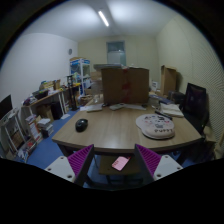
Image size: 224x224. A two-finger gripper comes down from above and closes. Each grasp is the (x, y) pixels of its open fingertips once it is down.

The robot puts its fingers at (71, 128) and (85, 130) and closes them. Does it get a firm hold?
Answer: No

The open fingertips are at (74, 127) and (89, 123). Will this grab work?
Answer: Yes

